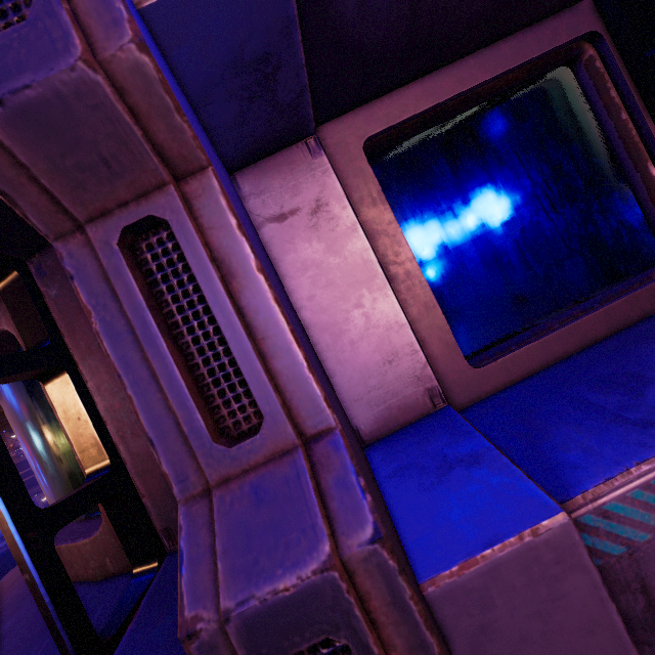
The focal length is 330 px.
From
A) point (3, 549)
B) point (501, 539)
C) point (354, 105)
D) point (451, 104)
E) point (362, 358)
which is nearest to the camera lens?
point (501, 539)

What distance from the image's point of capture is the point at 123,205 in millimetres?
724

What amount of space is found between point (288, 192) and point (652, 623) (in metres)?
1.75

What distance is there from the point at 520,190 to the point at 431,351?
95 cm

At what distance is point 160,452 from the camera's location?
2.42 feet

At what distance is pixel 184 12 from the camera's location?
81 centimetres

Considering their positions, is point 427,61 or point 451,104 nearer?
point 427,61

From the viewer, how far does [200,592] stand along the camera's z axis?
62cm

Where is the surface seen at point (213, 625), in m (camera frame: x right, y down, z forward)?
(-0.20, 0.53, 0.58)

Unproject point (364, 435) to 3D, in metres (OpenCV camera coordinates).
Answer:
(0.15, 0.43, 1.30)

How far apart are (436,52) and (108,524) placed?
2462 mm

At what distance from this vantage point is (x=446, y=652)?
639mm

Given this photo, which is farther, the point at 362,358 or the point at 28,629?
the point at 28,629

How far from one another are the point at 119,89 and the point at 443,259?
139 cm

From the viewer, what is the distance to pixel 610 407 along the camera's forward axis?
3.65 ft

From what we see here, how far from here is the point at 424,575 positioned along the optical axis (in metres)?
0.77

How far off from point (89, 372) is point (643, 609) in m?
1.86

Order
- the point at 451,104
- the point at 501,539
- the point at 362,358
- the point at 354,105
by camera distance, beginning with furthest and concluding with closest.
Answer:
the point at 451,104 > the point at 354,105 > the point at 362,358 > the point at 501,539

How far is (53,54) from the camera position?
576 mm

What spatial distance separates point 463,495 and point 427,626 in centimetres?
39

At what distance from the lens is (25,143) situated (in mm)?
617

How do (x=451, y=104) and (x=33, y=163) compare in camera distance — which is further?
(x=451, y=104)

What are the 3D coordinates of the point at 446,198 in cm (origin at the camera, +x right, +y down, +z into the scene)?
(59, -64, 162)
